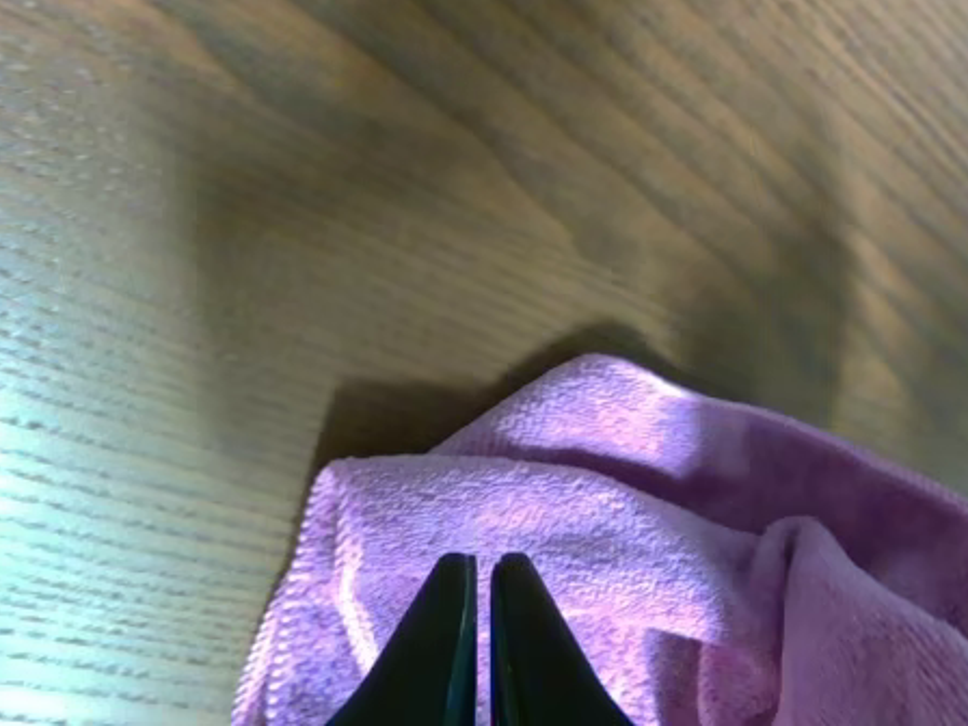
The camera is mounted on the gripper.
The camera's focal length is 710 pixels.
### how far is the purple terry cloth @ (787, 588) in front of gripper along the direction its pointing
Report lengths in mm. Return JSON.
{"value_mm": 62}

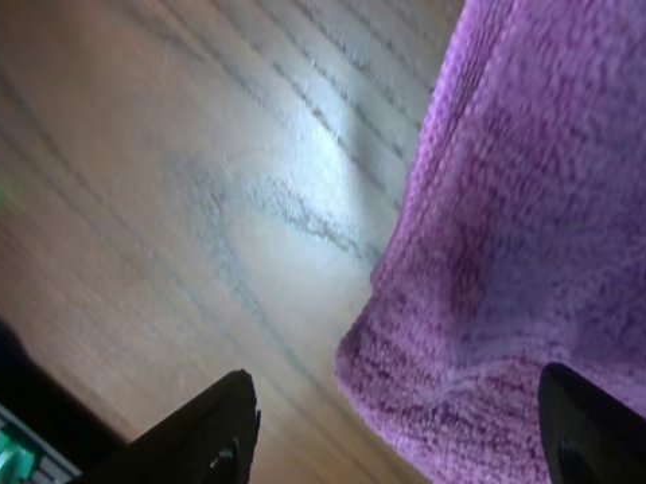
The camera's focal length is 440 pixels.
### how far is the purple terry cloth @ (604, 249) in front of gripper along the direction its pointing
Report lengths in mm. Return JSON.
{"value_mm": 8}

